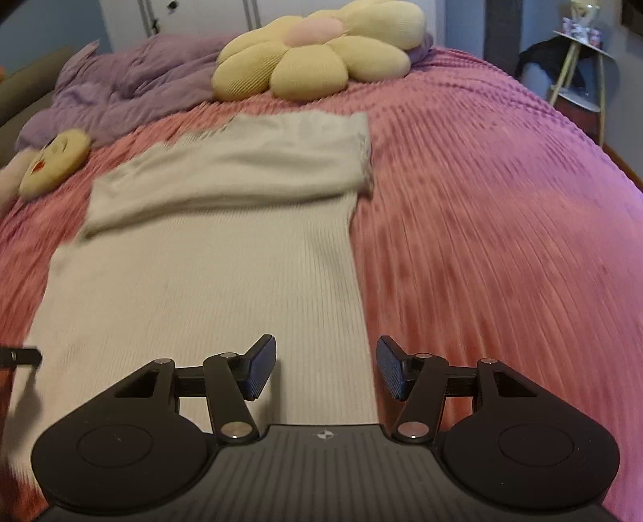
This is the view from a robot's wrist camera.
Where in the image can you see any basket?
basket not found
Tell me if the yellow flower cushion near (321, 60) is beyond 200 mm from the camera. True or false?
true
When you look at this picture and think about how far things are from the camera, which would you say is nearer, the surface at (233, 339) or the purple quilt near (120, 88)?
surface at (233, 339)
Give a pixel on the garment, and its distance along the optical axis in mm.
(201, 281), 221 mm
Is it the case that the bedspread near (502, 261) lies farther from the camera than the surface at (514, 351)? True or false?
true
What's the distance between the surface at (367, 420) and the surface at (98, 349)? Measure in mm.
210
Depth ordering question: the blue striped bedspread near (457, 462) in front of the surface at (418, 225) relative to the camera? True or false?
not in view
